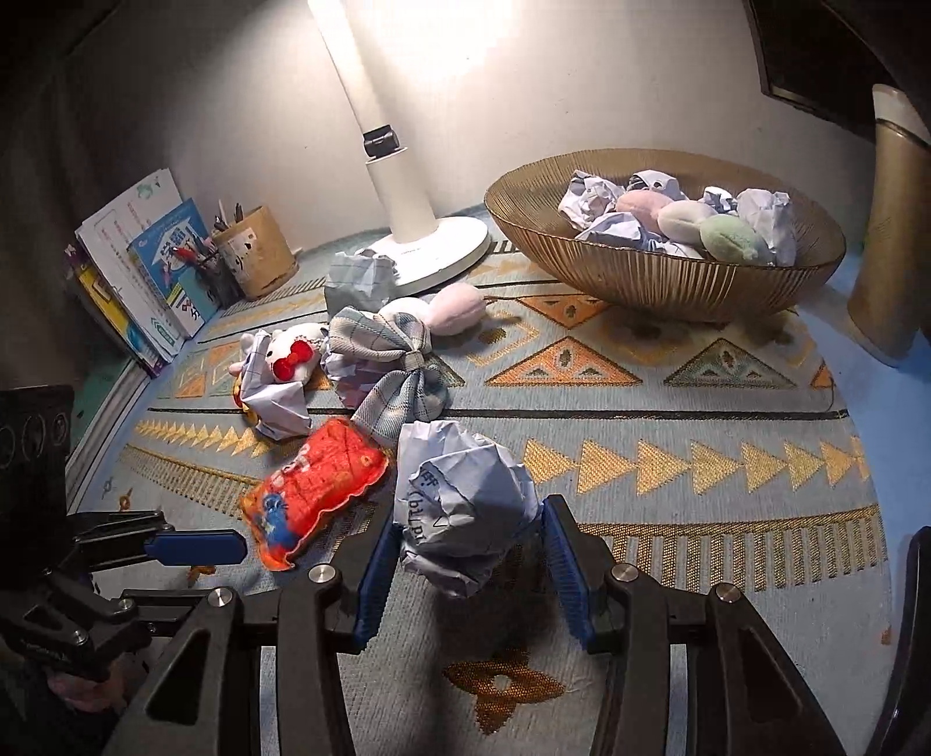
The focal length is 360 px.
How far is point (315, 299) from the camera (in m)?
0.36
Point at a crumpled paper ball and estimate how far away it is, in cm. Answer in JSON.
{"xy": [462, 512], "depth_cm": 9.1}
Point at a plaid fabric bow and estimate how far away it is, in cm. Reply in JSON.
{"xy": [395, 366], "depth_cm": 18.4}
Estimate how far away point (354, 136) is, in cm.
32.2
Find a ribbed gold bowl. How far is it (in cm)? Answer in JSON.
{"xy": [668, 285], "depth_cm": 13.6}
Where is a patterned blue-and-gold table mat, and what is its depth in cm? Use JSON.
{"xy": [698, 407], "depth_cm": 15.5}
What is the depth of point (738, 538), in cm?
11.0
